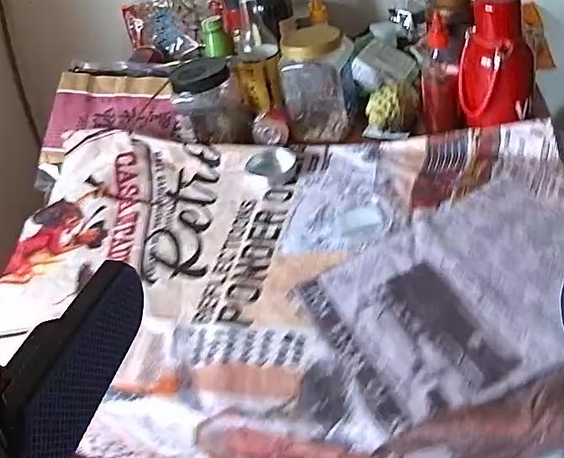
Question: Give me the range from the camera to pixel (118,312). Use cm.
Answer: 11.0 cm

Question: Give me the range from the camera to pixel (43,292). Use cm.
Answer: 63.5 cm

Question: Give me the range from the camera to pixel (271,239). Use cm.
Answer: 62.2 cm

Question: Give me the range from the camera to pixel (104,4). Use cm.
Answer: 102.5 cm

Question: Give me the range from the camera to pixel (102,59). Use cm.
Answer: 111.4 cm

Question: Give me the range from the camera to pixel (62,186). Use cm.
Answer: 76.4 cm

